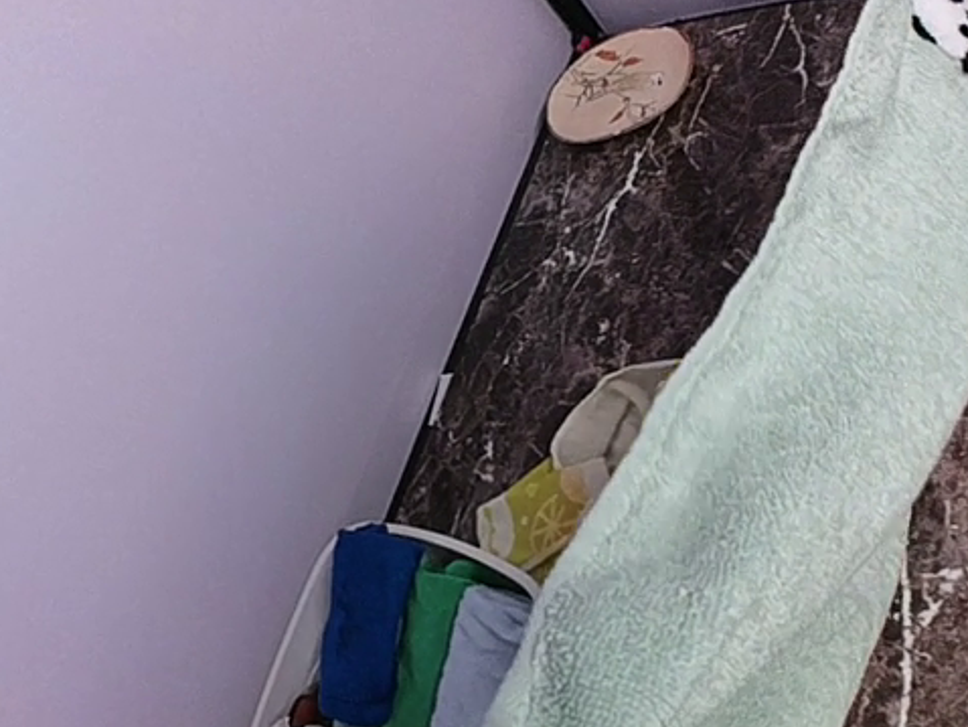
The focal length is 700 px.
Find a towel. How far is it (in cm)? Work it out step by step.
Pixel: (375, 563)
Edges: (344, 722), (383, 527)
Size in pixels = √((383 - 344)² + (722 - 527)²) = 199 px
Actual size ≈ 15.5 cm
Distance = focal length · actual size / size in pixels = 700 · 15.5 / 199 = 54.5 cm
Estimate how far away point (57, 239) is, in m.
0.475
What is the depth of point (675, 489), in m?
0.169
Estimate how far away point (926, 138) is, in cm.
22.9
